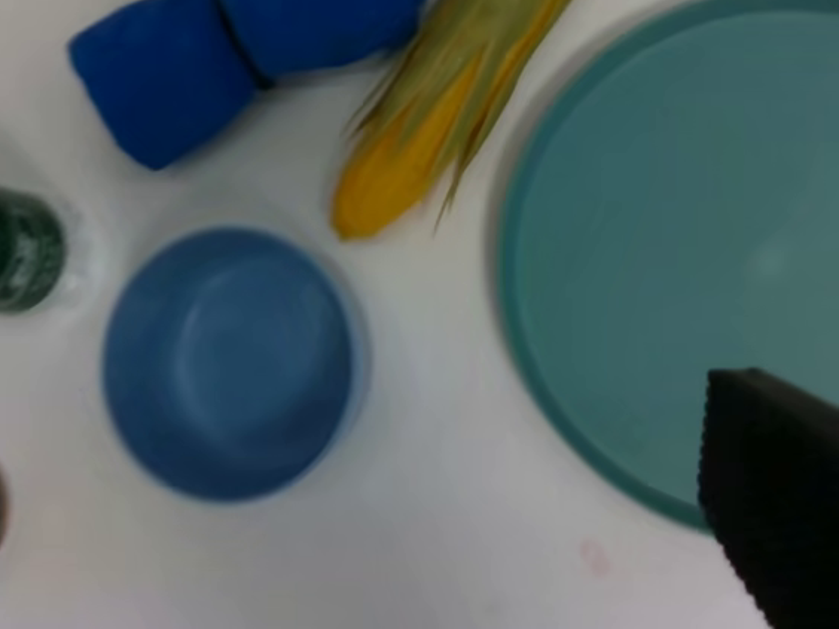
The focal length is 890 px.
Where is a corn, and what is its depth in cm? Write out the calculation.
Location: (430, 119)
Edge pixels: (414, 40), (508, 96)
Size in the image = √((508 - 414)² + (96 - 40)²) = 109 px
True size ≈ 4.3 cm
Distance = focal length · true size / size in the image = 890 · 4.3 / 109 = 35.1 cm
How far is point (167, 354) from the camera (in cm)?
39.8
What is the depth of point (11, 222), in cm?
37.2
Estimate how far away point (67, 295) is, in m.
0.41
